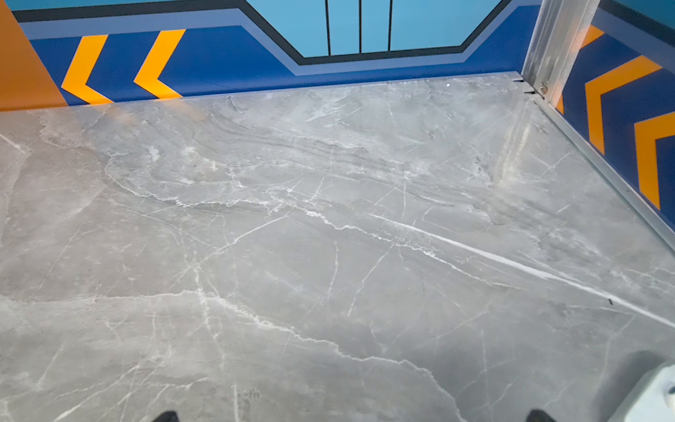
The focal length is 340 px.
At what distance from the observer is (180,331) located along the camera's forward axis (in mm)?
199

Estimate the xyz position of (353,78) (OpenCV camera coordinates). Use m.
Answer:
(0.021, -0.155, 0.446)

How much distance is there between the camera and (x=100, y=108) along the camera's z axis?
394 millimetres

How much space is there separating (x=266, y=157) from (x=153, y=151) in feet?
0.35

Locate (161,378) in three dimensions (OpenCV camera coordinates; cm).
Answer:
(-9.3, 8.3, 18.1)

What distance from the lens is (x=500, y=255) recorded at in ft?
0.73

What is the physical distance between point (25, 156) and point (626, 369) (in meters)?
0.49

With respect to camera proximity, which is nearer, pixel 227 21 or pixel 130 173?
pixel 130 173

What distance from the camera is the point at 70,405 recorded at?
174 mm

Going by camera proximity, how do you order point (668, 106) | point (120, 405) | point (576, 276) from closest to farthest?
point (120, 405)
point (576, 276)
point (668, 106)

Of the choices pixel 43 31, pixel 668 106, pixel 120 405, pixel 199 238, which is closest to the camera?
pixel 120 405

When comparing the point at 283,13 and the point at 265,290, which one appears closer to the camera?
the point at 265,290

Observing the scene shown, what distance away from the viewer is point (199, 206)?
27.3 cm

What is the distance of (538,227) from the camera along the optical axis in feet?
0.78

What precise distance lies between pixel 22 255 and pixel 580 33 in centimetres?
55.7

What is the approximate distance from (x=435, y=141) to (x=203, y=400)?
263mm

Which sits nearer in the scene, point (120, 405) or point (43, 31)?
point (120, 405)

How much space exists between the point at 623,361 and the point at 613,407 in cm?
2.8

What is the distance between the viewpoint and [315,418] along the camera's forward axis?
0.530 ft

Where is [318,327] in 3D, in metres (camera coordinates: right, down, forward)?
(-0.010, 0.063, 0.196)

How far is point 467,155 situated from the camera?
0.30 meters

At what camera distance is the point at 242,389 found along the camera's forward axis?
0.17m

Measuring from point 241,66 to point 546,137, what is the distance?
34.4 centimetres
